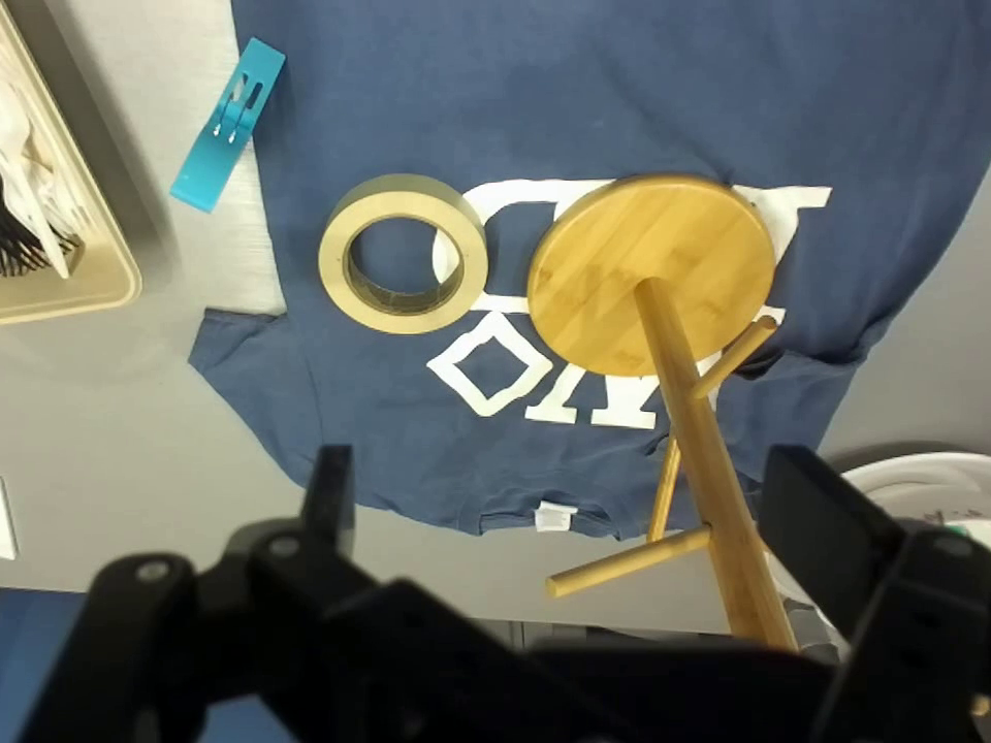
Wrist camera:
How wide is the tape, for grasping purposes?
I'd say 11.2 centimeters.
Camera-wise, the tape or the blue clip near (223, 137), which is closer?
Going with the blue clip.
